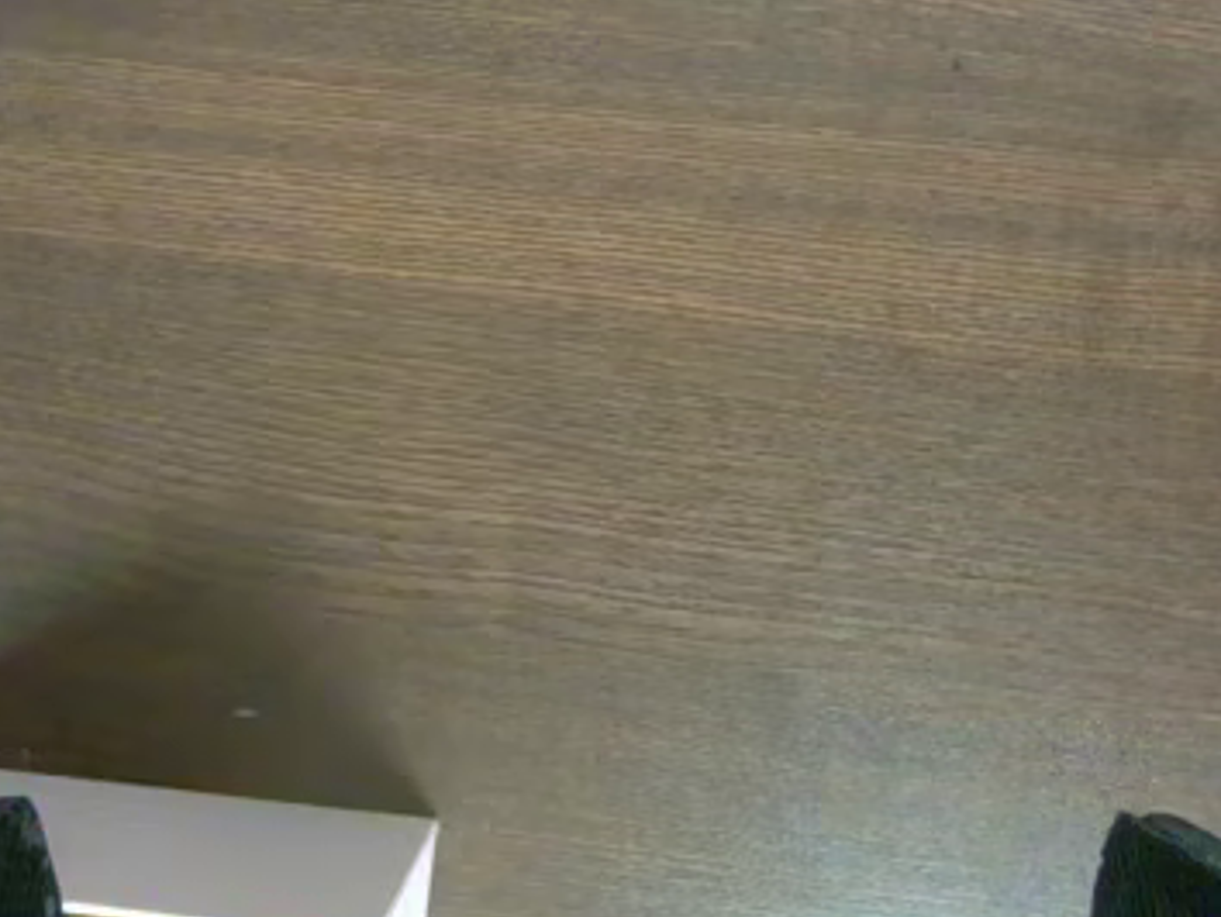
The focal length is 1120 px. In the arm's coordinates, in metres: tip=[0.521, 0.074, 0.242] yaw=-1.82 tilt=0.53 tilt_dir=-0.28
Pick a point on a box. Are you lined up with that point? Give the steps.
Box: pixel (174, 856)
Spot straight below the gripper: (578, 648)
Error right in the image: about -0.101 m
Error up in the image: about -0.048 m
Image right, in the arm's axes = (cos(yaw), sin(yaw)) = (cos(-1.82), sin(-1.82)) = (-0.247, -0.969)
Image up, in the arm's axes = (-sin(yaw), cos(yaw)) = (0.969, -0.247)
Move = error right * image right + error up * image up = -0.101 * (-0.247, -0.969) + (-0.048) * (0.969, -0.247) = (-0.022, 0.110) m
New position = tip + move = (0.521, 0.074) + (-0.022, 0.110) = (0.499, 0.184) m
Length of the move = sqrt((-0.022)^2 + 0.110^2) = 0.112 m
Lined up (within 0.02 m)? 0.112 >= 0.02, so no
